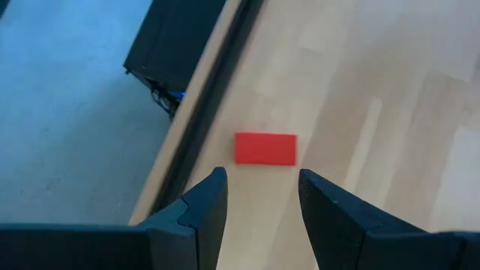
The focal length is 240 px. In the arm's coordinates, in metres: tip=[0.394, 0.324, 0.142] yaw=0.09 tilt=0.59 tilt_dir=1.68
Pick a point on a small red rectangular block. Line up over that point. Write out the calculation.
Small red rectangular block: pixel (262, 148)
Where the gripper would land: (255, 189)
Offset right in the picture ≈ 0.007 m
Offset up in the picture ≈ 0.037 m
Picture right, in the arm's axes = (cos(yaw), sin(yaw)) = (cos(0.09), sin(0.09)) = (0.996, 0.090)
Picture up, in the arm's axes = (-sin(yaw), cos(yaw)) = (-0.090, 0.996)
Move = offset right × picture right + offset up × picture up = 0.007 × (0.996, 0.090) + 0.037 × (-0.090, 0.996) = (0.004, 0.037) m
Goal = tip + move = (0.394, 0.324) + (0.004, 0.037) = (0.398, 0.361) m
Distance to move = √(0.004² + 0.037²) = 0.037 m
Lined up already (within 0.02 m)? 0.037 ≥ 0.02, so no
